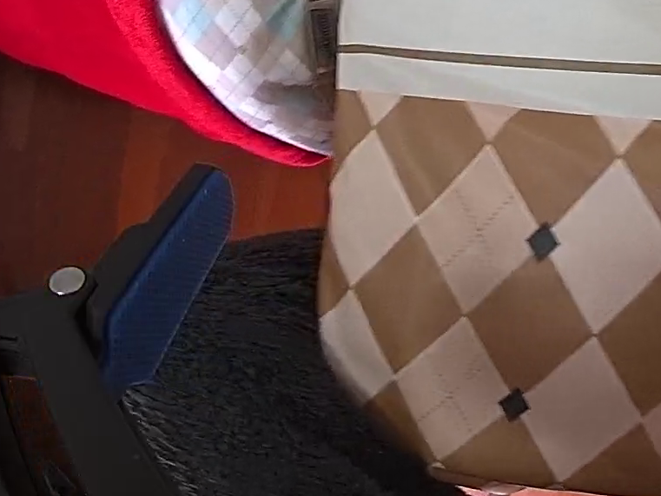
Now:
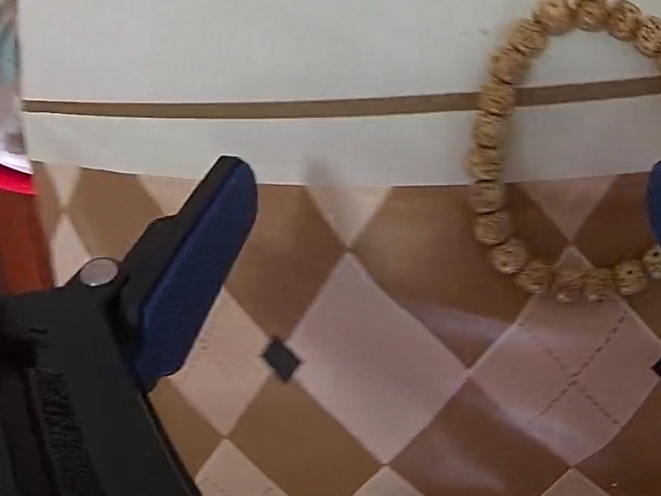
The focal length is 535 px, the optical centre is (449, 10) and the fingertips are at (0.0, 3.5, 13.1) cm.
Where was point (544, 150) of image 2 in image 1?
out of view
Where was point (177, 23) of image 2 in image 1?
[516, 5]
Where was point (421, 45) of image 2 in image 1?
out of view
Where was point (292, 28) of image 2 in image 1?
[601, 18]
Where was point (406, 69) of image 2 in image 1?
out of view
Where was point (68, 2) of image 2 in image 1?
out of view
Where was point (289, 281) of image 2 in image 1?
[568, 180]
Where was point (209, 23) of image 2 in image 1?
[542, 7]
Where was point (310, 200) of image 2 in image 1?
[596, 124]
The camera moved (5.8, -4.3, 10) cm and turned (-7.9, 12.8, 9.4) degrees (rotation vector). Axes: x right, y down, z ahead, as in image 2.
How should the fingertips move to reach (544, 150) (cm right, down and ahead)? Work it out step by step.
In image 1: out of view, so can't triangulate
Estimated depth ≈ 13.4 cm
Right of the camera ≈ 2.5 cm
Down from the camera ≈ 3.6 cm
From the fingertips = (right, down, depth) - fingertips = (2.5, 3.6, 13.4) - (0.0, 3.5, 13.1) = (2.5, 0.1, 0.3) cm
Between the fingers? maybe
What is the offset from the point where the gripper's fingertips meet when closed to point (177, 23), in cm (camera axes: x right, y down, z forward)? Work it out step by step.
In image 1: (516, 5)
Lens distortion: too large to triangulate
Estimated depth ≈ 15.5 cm
Right of the camera ≈ -8.7 cm
Down from the camera ≈ 0.4 cm
From the fingertips = (right, down, depth) - fingertips = (-8.7, 0.4, 15.5) - (0.0, 3.5, 13.1) = (-8.7, -3.1, 2.4) cm
Between the fingers? no
